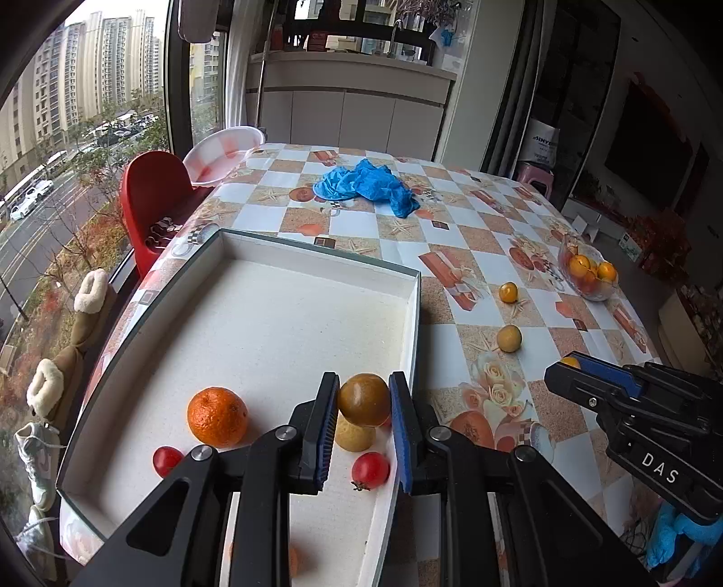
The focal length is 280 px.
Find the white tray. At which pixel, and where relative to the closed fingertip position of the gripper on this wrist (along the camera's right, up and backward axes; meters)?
(271, 316), offset (-0.080, 0.028, -0.101)

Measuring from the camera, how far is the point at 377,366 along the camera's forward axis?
21.5cm

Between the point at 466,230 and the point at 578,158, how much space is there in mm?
2300

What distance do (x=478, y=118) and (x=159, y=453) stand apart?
174.6 cm

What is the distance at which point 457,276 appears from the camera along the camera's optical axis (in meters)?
0.310

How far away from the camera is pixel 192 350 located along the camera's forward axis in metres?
0.194

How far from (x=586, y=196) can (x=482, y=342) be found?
9.180 feet

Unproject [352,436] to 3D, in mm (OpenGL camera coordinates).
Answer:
(-7, -77, -155)

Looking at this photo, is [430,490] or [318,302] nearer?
[430,490]

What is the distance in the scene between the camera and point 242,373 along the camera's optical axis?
190mm

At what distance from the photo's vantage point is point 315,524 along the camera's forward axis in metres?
0.129

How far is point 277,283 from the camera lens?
259mm

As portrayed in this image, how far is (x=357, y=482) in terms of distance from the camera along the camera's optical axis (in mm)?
140

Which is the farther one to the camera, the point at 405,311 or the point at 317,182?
the point at 317,182

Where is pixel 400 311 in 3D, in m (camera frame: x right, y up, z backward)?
(0.033, -0.002, -0.258)

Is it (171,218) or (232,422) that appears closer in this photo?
(232,422)

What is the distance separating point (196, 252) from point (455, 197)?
1.448ft

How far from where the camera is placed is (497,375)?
8.89 inches
